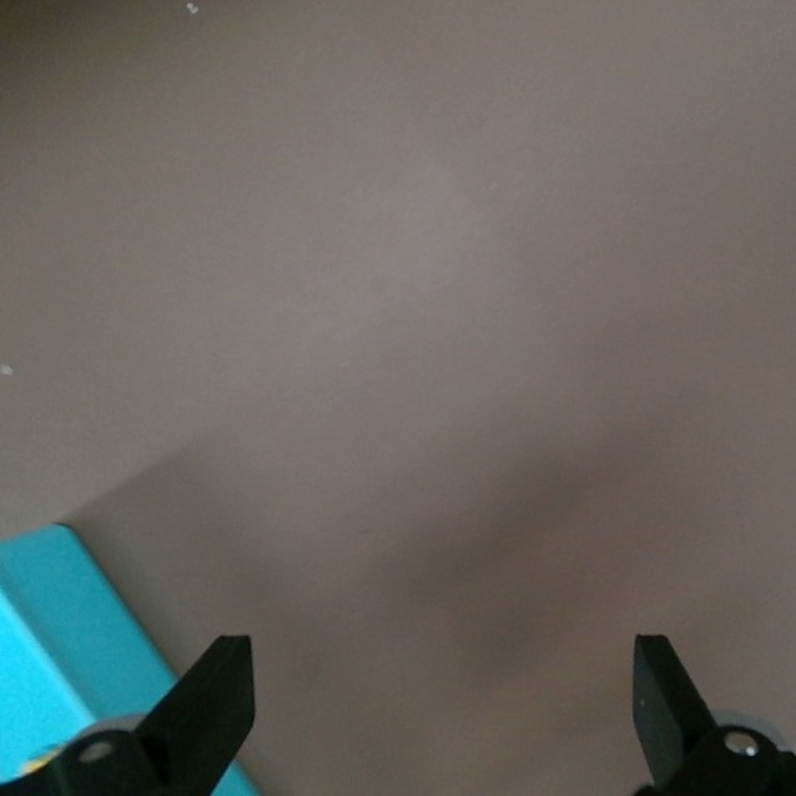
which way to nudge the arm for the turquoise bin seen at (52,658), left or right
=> left
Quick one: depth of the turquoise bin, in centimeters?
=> Around 37.5 cm.
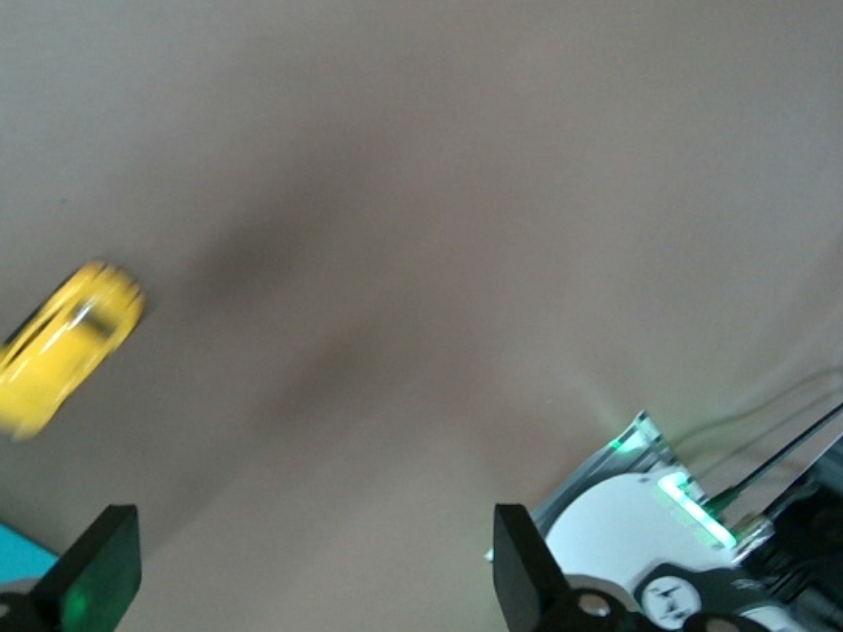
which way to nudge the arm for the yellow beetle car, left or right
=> left
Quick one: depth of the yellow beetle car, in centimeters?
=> Around 32.3 cm.
